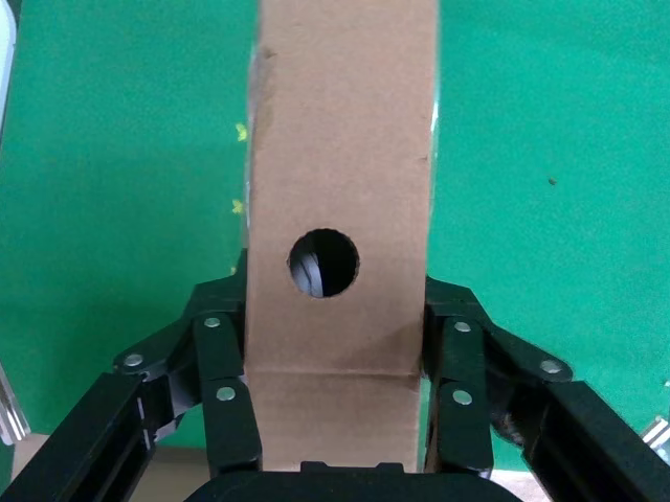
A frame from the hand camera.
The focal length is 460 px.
How far away from the viewer does the spot at (347, 433) sit, in mm? A rough figure will do.
126 millimeters

How far away from the viewer does the spot at (114, 32) sit, in mm? A rough figure will do.
357 millimeters

What's the distance to the spot at (600, 36) from the camera position, in mm? A rough figure will do.
415 millimeters

Based on this photo, what's the distance between the spot at (657, 254) and the spot at (114, 32), in mm? A rough figure will do.
502 millimeters

how far is it the spot at (606, 175) to the spot at (347, 433)
Give it in mm. A rough figure will do.
391 millimeters

Find the distance between the spot at (606, 175) and the camera. Give it in mm. A rough figure will do.
416 millimeters

Could you check if the spot at (657, 254) is closer to the camera than 700 millimeters? (Y/N)
Y

